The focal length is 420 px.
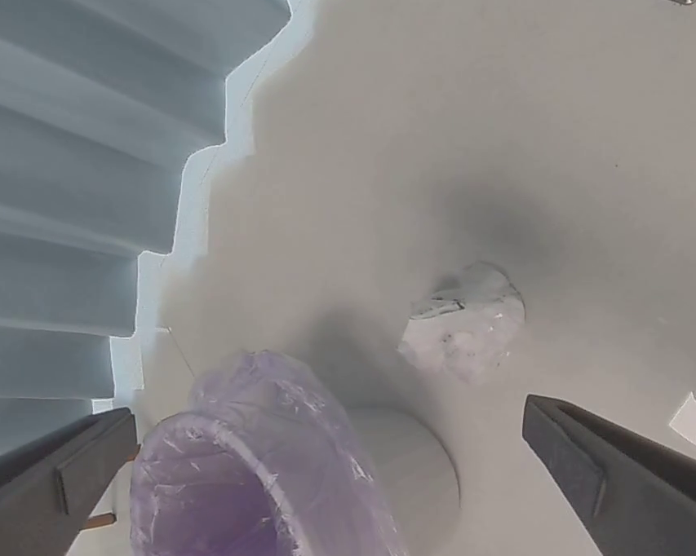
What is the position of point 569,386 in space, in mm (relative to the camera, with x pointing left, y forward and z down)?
(-200, 357, 102)

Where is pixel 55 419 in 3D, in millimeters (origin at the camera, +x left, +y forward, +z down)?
(651, 821, 340)

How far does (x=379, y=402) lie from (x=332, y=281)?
159 millimetres

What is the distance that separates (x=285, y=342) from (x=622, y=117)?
48.3 centimetres

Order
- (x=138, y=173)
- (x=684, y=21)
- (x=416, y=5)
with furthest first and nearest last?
(x=138, y=173) > (x=416, y=5) > (x=684, y=21)

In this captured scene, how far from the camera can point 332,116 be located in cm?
56.3

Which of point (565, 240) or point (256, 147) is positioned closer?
point (565, 240)

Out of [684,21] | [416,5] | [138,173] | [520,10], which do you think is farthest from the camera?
[138,173]

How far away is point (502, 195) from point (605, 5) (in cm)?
23.6

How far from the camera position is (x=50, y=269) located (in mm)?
649

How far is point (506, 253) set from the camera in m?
0.404

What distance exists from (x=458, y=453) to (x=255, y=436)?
0.792 ft

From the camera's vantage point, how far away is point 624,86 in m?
0.334

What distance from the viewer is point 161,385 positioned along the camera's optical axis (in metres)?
0.764

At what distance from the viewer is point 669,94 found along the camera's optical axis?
0.308 metres

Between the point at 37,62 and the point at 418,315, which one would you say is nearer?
the point at 418,315

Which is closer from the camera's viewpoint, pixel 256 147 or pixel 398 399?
pixel 398 399

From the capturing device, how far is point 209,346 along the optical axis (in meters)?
0.683

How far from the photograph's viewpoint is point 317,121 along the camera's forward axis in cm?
57.9

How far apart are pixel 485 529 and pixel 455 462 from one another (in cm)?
7.5

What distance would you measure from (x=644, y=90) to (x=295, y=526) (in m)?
0.451

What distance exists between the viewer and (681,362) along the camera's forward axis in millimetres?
299

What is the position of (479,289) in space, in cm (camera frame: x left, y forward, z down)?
(-11.7, 37.0, 1.2)
